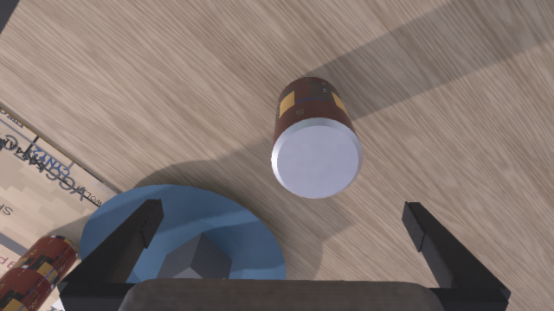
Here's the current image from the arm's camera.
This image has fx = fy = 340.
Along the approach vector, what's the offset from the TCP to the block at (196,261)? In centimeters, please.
About 16.5 centimeters.
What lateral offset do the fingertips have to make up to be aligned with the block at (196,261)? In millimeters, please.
Left: 96 millimeters.
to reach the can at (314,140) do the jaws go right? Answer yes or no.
Yes.
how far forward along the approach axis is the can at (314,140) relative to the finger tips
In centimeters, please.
About 9.1 centimeters.
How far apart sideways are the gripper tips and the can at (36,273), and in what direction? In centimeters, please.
Left: 27.6 centimeters.
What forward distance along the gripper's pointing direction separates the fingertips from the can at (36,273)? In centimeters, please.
About 15.4 centimeters.
